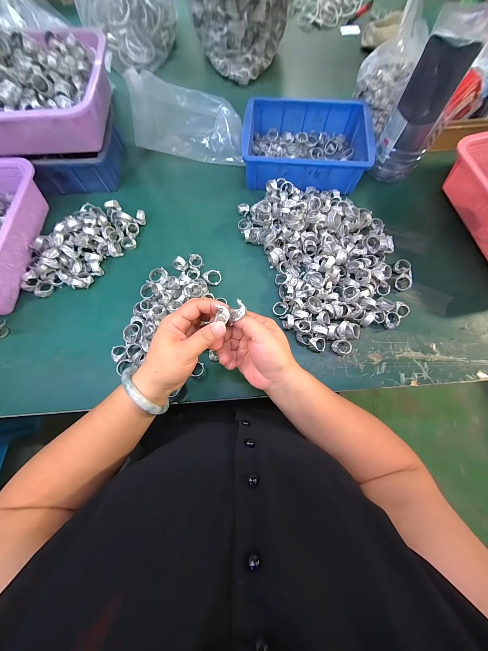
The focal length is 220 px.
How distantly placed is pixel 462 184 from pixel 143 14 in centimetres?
86.2

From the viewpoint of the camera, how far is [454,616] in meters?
0.134

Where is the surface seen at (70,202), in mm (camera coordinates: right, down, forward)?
(-367, -261, 472)

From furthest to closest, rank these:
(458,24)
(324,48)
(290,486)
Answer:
(324,48) > (458,24) > (290,486)

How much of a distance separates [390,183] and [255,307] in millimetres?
402

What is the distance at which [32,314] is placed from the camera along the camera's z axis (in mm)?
393

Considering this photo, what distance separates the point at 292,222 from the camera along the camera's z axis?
0.389 meters

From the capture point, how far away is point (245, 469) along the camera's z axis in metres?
0.204

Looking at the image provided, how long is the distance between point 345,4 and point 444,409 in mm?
1481

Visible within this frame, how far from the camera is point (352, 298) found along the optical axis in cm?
36.4

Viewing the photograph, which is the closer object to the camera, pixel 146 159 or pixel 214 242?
pixel 214 242

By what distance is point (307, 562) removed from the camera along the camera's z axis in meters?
0.155

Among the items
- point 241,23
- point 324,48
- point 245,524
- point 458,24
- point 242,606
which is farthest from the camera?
point 324,48

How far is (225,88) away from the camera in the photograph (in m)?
0.579

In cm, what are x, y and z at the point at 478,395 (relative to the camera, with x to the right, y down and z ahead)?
(111.2, 33.1, 105.5)

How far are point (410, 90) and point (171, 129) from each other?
47.9cm

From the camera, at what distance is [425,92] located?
371mm

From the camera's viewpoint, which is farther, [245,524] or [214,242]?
[214,242]

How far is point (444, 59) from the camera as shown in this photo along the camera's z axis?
340mm

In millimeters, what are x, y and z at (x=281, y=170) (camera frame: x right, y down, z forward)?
(72, -296, 425)

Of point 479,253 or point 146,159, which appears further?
point 146,159

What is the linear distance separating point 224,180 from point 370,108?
0.323 m

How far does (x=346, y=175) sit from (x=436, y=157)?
0.238 metres
